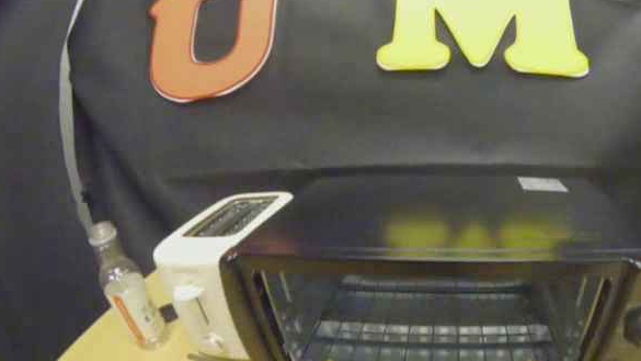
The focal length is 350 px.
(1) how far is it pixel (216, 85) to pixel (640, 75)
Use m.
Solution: 0.760 m
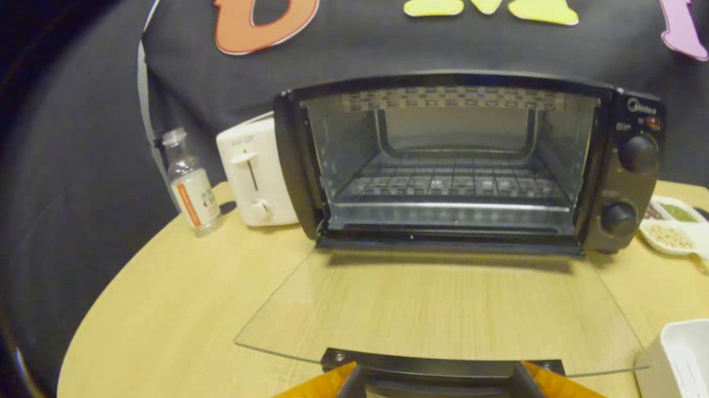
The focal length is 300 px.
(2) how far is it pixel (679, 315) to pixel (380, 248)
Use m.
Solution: 0.310 m
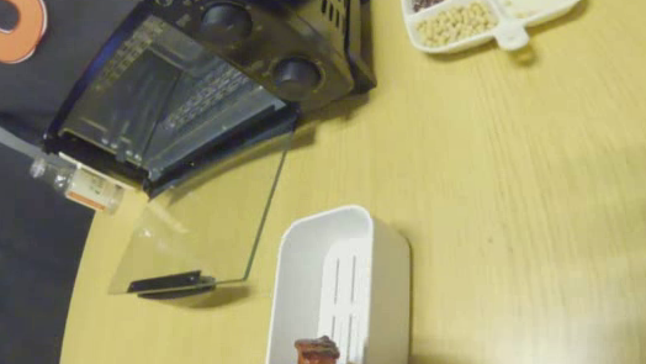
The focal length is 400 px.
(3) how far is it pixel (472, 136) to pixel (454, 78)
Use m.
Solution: 0.071 m
